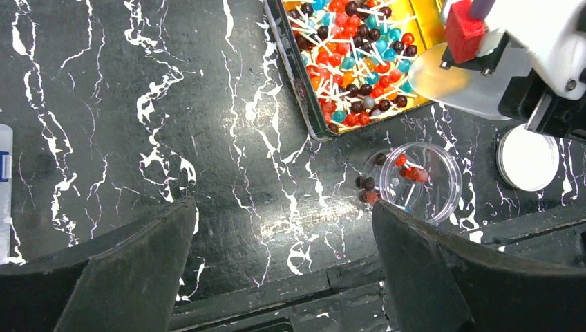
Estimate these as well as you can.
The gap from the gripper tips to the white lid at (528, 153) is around 15.3 in.
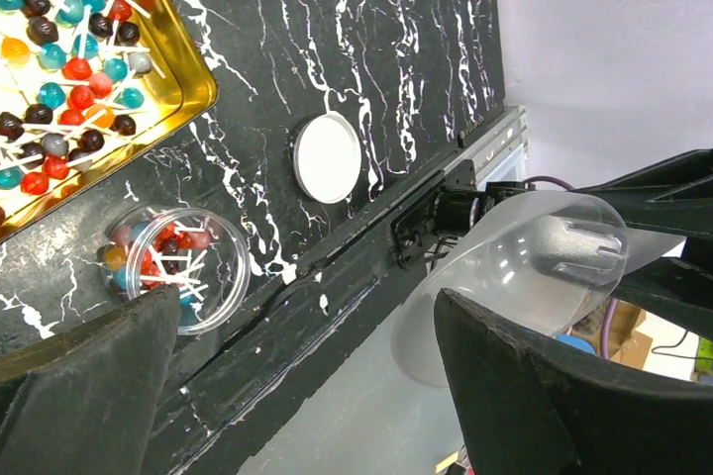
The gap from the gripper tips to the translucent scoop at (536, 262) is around 4.0 in.
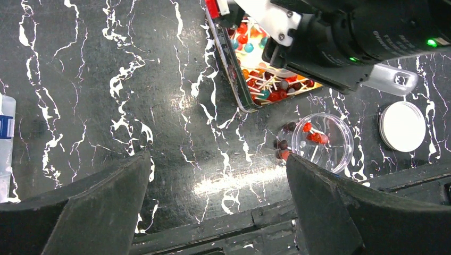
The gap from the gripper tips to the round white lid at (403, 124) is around 15.5 in.
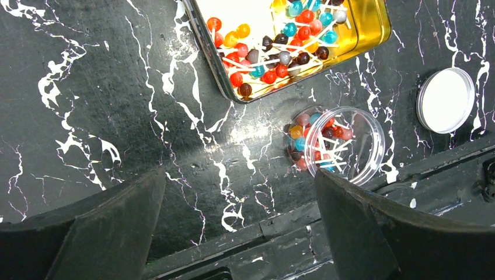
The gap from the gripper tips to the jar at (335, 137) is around 7.4 in.
